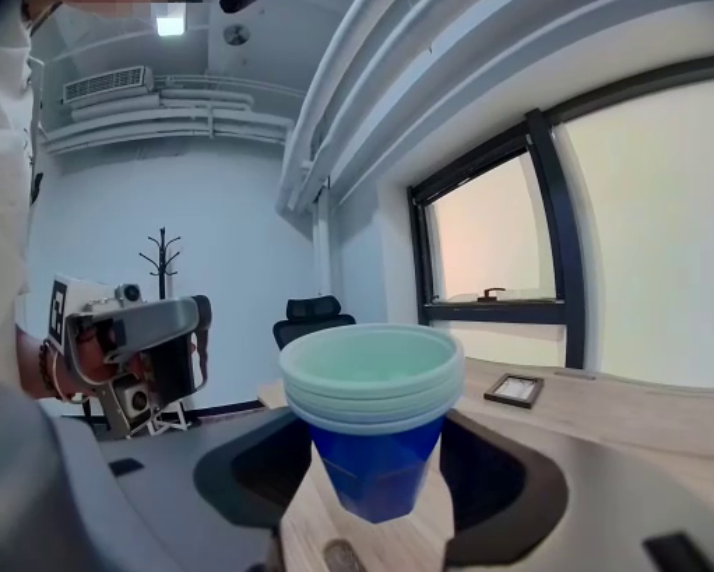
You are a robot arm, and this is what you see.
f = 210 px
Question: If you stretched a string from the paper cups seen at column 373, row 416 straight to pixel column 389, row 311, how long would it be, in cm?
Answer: 124.8cm or so.

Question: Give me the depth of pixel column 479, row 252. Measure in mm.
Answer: The depth is 1055mm.

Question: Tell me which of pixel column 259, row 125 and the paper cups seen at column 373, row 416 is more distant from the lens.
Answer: That would be pixel column 259, row 125.

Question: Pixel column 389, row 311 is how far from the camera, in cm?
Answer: The camera is 127.9cm from pixel column 389, row 311.

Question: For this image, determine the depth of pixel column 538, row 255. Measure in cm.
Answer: About 76.4cm from the camera.

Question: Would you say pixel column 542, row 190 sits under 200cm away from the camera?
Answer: Yes

